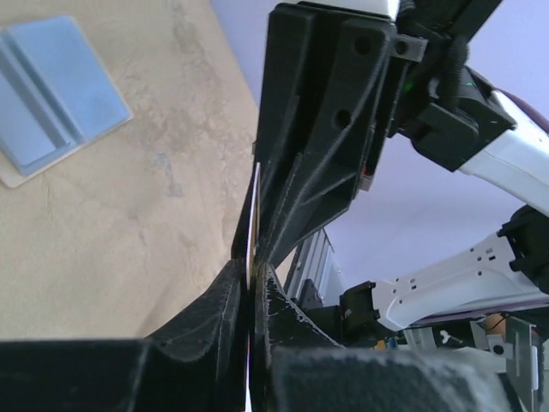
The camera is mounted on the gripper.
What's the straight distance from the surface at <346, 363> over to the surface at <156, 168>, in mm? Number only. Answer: 401
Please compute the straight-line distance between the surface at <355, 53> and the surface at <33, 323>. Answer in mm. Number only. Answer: 262
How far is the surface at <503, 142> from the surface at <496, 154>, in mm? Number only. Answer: 11
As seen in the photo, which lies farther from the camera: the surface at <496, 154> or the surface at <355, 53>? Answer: surface at <496, 154>
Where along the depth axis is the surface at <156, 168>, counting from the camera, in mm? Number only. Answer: 405
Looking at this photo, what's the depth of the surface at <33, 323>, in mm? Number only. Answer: 246
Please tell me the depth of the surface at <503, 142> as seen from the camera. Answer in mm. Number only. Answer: 281
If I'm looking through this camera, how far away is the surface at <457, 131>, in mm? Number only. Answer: 258
